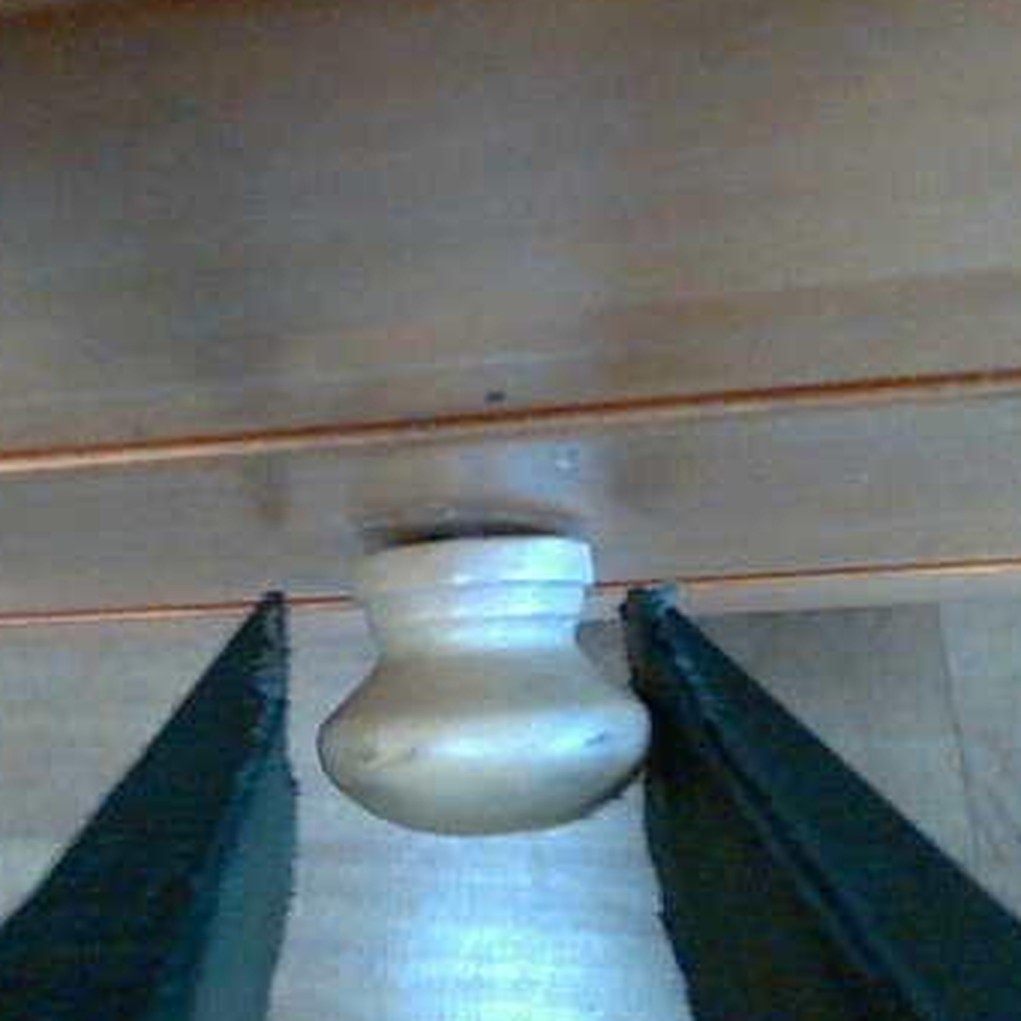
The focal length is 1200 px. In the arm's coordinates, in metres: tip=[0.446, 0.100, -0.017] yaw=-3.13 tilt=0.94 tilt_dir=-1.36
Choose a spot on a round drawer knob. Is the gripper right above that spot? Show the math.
Round drawer knob: at (478, 692)
Where the gripper would land: (435, 623)
Gap right in the image ≈ 0.006 m
Gap up in the image ≈ -0.007 m
Image right, in the arm's axes = (cos(yaw), sin(yaw)) = (cos(-3.13), sin(-3.13)) = (-1.000, -0.012)
Image up, in the arm's axes = (-sin(yaw), cos(yaw)) = (0.012, -1.000)
Move = gap right * image right + gap up * image up = 0.006 * (-1.000, -0.012) + (-0.007) * (0.012, -1.000) = (-0.006, 0.007) m
Target = tip + move = (0.446, 0.100) + (-0.006, 0.007) = (0.440, 0.107) m
Distance to move = sqrt((-0.006)^2 + 0.007^2) = 0.009 m
Lined up (within 0.02 m)? 0.009 < 0.02, so yes
